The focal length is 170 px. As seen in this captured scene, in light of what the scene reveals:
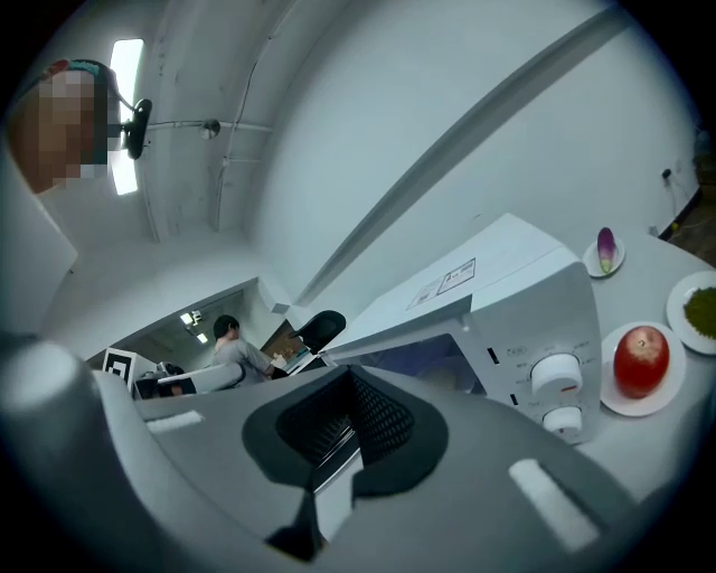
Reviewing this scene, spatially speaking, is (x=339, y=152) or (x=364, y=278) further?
(x=364, y=278)

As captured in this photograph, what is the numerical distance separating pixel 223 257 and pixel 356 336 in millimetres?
2756

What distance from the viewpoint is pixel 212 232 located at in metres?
2.148

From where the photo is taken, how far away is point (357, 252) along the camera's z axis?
1.594 metres

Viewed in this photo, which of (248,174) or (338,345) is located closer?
(338,345)

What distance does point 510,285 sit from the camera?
8.4cm

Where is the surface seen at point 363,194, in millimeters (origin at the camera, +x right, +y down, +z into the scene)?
(56, -669, 1171)

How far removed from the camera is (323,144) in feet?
3.826

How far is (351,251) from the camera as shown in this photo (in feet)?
5.332

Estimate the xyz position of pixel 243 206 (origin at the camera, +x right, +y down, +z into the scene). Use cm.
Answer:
(-171.4, -118.5, 217.3)

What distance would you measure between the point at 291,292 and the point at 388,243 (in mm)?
1579

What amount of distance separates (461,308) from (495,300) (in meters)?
0.046

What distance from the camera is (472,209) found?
92.3cm

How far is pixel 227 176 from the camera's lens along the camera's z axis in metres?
1.583

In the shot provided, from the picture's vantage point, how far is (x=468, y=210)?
94.1 cm

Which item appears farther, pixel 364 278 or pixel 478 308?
pixel 364 278

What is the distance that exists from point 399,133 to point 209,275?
105.68 inches
